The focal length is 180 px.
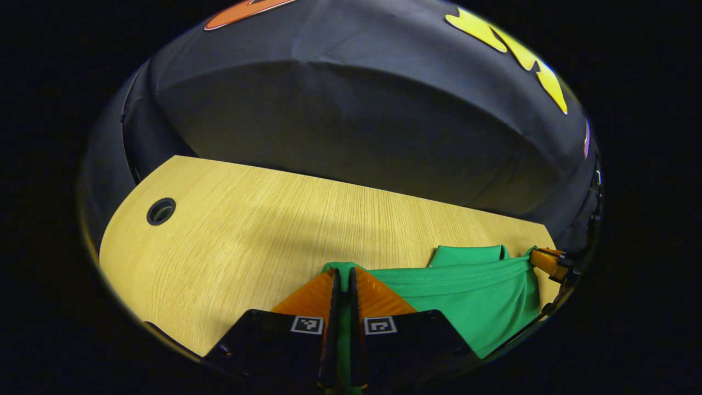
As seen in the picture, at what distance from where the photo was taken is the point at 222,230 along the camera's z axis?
0.17m

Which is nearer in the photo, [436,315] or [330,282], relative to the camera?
[436,315]

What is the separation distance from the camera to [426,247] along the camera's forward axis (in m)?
0.21

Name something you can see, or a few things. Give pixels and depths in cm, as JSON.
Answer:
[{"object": "wooden worktop", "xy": [235, 231], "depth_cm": 17.6}, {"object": "green shirt", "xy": [471, 296], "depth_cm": 14.3}]

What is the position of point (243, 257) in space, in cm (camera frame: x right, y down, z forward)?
(-11.5, 6.9, 15.5)

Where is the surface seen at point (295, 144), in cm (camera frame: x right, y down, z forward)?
(-7.3, -8.6, 21.6)

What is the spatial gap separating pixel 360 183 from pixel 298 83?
0.18 m

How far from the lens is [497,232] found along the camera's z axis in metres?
0.25

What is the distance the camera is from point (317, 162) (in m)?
0.24

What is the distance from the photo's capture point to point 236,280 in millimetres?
131

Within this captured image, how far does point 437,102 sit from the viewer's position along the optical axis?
0.16 m

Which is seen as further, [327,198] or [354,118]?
[327,198]

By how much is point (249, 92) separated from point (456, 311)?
384 millimetres

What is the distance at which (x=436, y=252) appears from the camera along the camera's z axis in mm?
201

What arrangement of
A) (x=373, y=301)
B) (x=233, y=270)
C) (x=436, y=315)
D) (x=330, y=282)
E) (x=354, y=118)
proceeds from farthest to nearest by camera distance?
(x=354, y=118)
(x=233, y=270)
(x=330, y=282)
(x=373, y=301)
(x=436, y=315)

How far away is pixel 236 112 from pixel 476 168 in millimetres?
373

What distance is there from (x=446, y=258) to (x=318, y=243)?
0.16 metres

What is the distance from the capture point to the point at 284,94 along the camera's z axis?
16.2 centimetres
